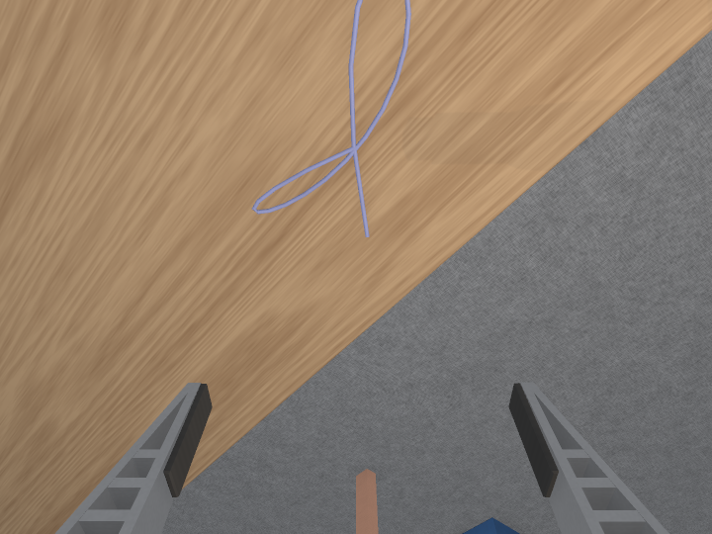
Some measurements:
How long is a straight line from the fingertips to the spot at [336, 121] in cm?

30.2 centimetres.

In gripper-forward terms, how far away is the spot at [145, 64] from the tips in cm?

29.8 centimetres.

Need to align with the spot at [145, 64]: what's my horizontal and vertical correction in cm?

Left by 17.2 centimetres, up by 6.0 centimetres.

